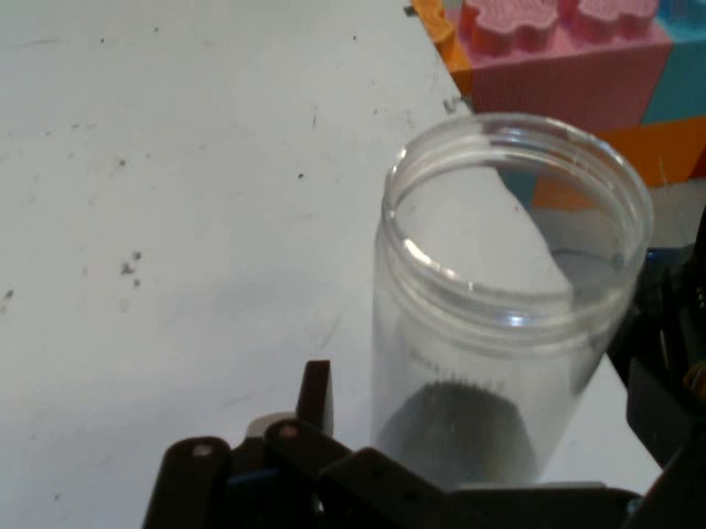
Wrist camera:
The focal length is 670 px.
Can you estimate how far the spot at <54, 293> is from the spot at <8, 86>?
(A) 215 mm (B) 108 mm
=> A
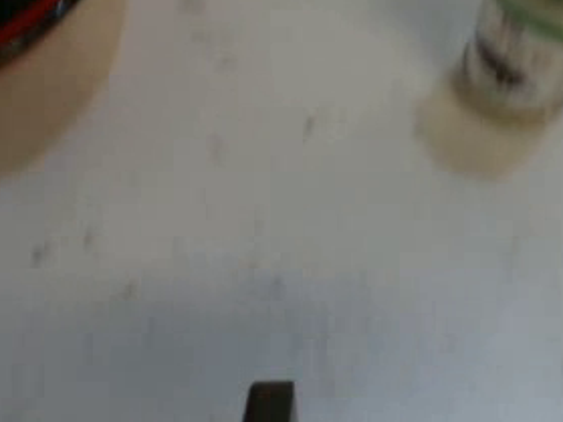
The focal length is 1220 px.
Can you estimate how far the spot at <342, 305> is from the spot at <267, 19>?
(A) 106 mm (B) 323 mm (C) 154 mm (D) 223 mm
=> A
